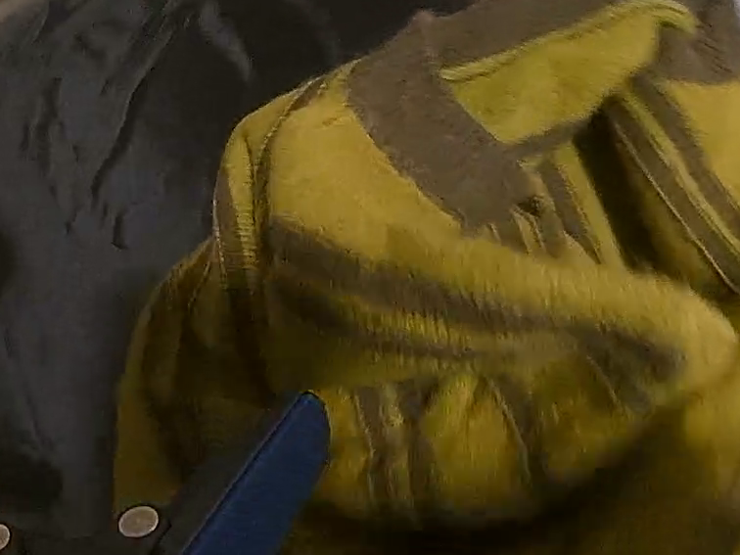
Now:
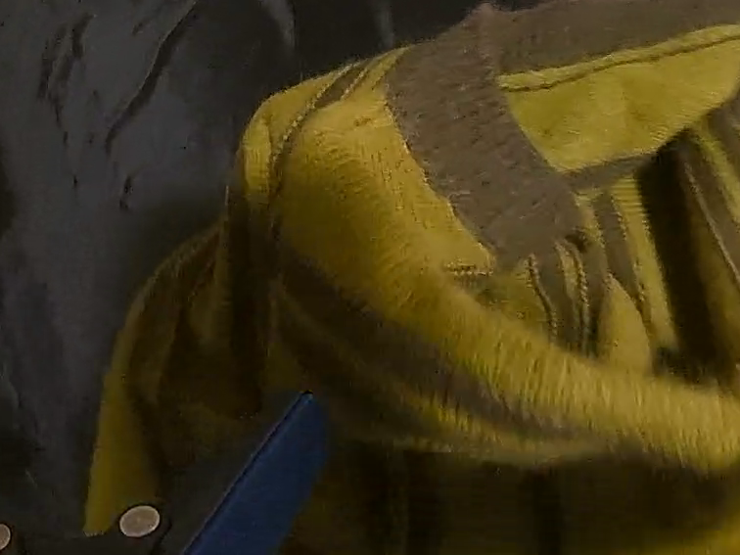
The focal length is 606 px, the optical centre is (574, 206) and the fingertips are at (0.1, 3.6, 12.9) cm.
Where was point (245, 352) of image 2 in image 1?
[249, 354]
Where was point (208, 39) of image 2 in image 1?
[173, 87]
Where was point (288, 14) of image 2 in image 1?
[244, 56]
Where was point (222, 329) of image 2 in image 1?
[225, 334]
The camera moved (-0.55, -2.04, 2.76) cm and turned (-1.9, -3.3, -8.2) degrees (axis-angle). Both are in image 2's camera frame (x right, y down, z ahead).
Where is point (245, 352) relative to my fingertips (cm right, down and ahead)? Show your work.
In image 1: (249, 354)
Lens distortion: too large to triangulate
Estimated depth ≈ 13.4 cm
Right of the camera ≈ -8.4 cm
Down from the camera ≈ 3.7 cm
From the fingertips = (right, down, depth) − fingertips = (-8.4, 3.7, 13.4) − (0.1, 3.6, 12.9) = (-8.5, 0.1, 0.5) cm
If I closed now, would that point be between the fingertips? no
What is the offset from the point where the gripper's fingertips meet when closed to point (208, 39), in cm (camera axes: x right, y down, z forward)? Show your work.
In image 1: (173, 87)
Lens distortion: too large to triangulate
Estimated depth ≈ 25.9 cm
Right of the camera ≈ -18.7 cm
Down from the camera ≈ -8.5 cm
From the fingertips = (right, down, depth) − fingertips = (-18.7, -8.5, 25.9) − (0.1, 3.6, 12.9) = (-18.8, -12.1, 13.0) cm
If I closed now, would that point be between the fingertips? no
